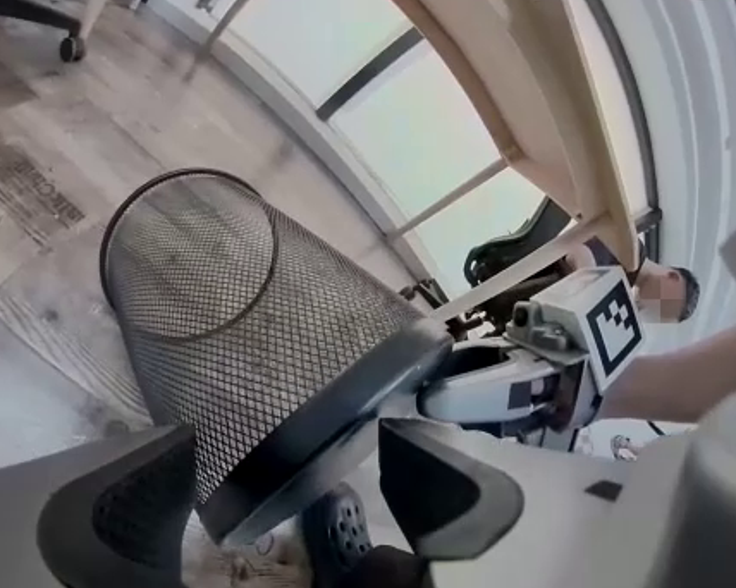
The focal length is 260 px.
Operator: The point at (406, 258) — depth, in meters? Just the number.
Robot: 1.443
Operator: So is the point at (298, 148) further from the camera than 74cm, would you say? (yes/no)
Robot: Yes.
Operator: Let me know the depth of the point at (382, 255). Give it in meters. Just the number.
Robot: 1.205
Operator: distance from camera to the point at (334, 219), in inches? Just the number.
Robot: 36.7
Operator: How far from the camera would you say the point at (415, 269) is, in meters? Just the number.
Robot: 1.480
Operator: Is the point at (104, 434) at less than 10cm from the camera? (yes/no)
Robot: No.
